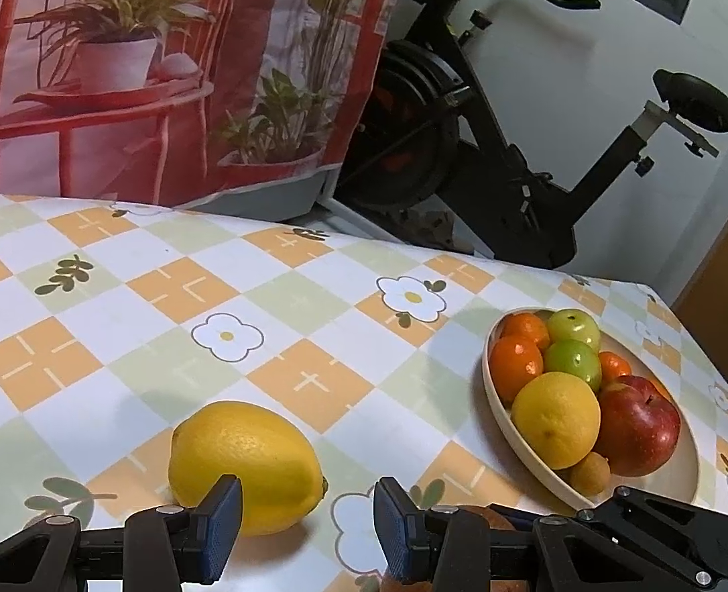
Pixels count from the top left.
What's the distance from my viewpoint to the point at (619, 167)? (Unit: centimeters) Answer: 105.9 centimeters
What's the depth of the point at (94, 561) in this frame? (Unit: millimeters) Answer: 79 millimeters
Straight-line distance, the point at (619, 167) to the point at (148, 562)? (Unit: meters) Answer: 1.233 meters
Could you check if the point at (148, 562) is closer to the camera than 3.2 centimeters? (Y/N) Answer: N
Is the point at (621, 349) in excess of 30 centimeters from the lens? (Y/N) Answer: Y
